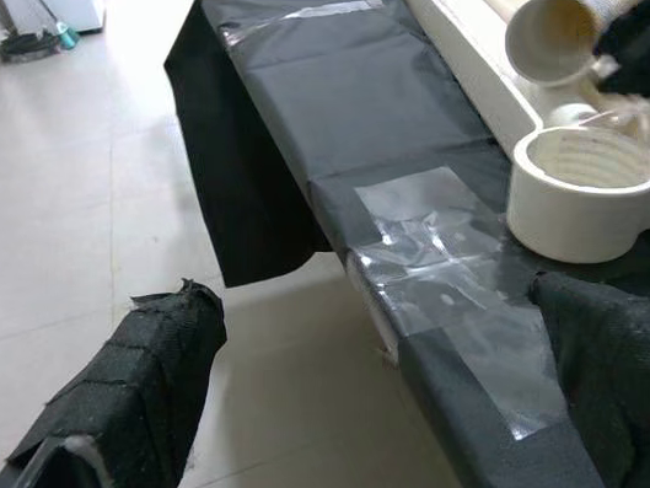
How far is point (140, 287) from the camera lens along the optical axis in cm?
126.4

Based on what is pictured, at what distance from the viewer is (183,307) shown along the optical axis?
8.8 centimetres

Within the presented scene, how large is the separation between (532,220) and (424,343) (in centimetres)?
7.6

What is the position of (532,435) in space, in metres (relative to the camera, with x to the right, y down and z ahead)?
(0.062, 0.057, 0.144)

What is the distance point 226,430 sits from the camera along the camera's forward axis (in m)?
0.917

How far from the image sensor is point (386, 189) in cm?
26.3

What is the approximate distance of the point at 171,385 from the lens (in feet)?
0.253

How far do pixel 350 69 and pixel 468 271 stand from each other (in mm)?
250

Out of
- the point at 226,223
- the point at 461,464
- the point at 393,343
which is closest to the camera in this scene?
the point at 461,464

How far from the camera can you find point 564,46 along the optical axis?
10.20 inches

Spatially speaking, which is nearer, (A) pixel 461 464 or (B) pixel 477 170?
(A) pixel 461 464

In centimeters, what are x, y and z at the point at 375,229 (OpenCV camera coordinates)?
(2.5, -0.7, 23.8)

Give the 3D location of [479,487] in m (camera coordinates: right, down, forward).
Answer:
(0.044, 0.069, 0.138)

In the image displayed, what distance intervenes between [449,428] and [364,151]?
0.603ft

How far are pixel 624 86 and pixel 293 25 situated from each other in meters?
0.371

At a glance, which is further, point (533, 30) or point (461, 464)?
point (533, 30)

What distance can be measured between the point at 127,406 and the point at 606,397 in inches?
2.73

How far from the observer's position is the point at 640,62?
19.4 centimetres

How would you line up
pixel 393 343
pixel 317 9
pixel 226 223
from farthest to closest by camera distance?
pixel 226 223 → pixel 317 9 → pixel 393 343

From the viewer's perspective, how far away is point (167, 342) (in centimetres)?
7.9

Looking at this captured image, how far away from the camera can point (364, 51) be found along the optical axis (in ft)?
1.413

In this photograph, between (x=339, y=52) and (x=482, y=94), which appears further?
(x=339, y=52)

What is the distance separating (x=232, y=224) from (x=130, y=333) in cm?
82.2
